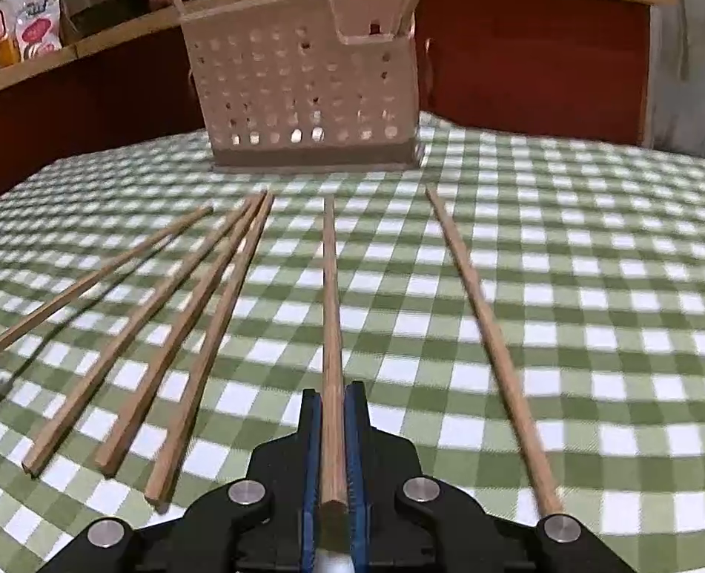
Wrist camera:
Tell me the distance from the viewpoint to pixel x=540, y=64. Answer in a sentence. Looking through the camera, pixel x=540, y=64 is about 0.57 m away.
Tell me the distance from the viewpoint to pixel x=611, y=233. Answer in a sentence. Looking through the camera, pixel x=611, y=233 is about 0.25 m away.
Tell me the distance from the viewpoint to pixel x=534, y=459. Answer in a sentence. Looking through the camera, pixel x=534, y=459 is about 0.13 m away.
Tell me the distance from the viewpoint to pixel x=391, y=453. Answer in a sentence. Looking through the camera, pixel x=391, y=453 is about 0.09 m away.
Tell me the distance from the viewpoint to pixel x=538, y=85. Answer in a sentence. Looking through the camera, pixel x=538, y=85 is about 0.59 m away.
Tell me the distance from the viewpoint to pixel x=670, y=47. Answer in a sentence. Looking through the camera, pixel x=670, y=47 is about 1.03 m away.
